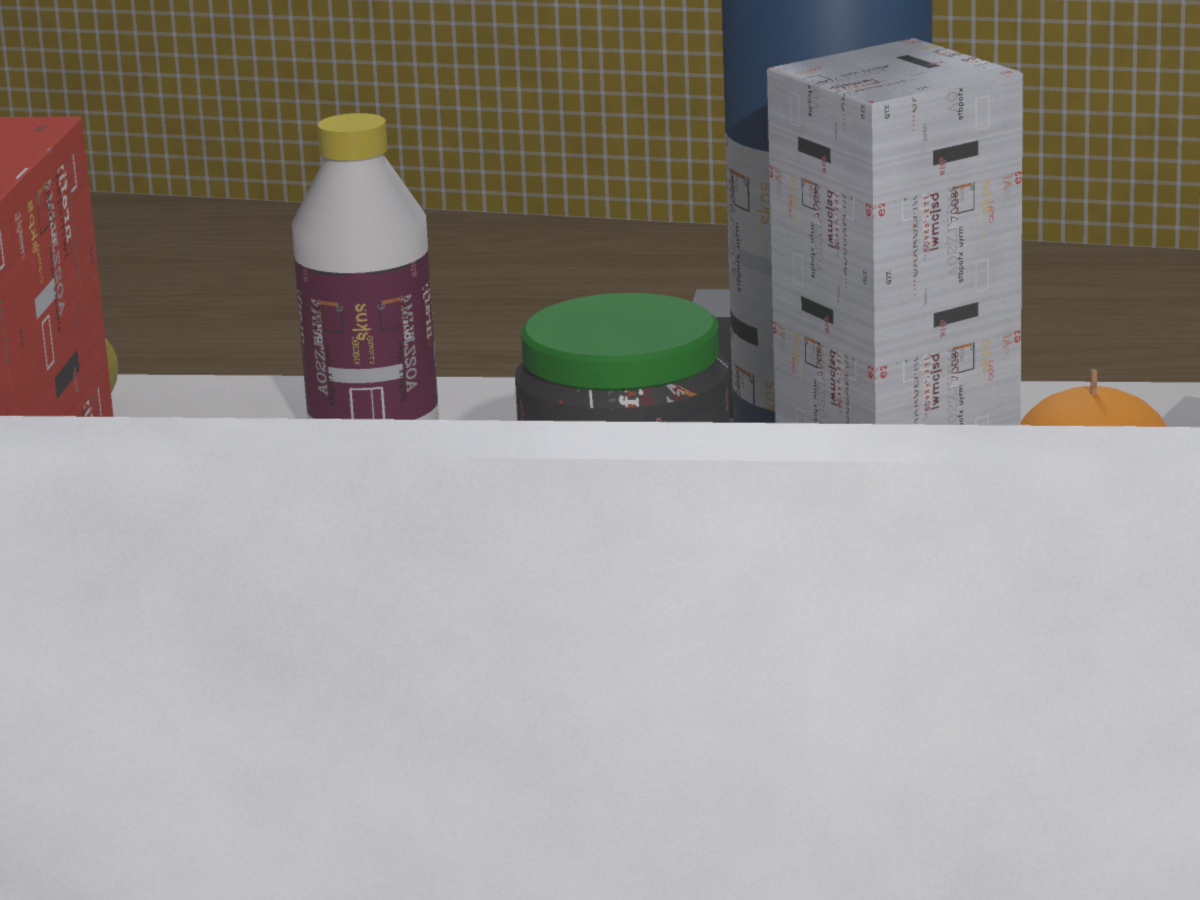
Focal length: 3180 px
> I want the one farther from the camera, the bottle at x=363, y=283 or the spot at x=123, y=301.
The more distant is the spot at x=123, y=301.
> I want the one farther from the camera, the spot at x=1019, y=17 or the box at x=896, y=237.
The more distant is the spot at x=1019, y=17.
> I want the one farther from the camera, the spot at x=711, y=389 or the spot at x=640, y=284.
The more distant is the spot at x=640, y=284.
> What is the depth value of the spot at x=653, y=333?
1.27 meters or so.
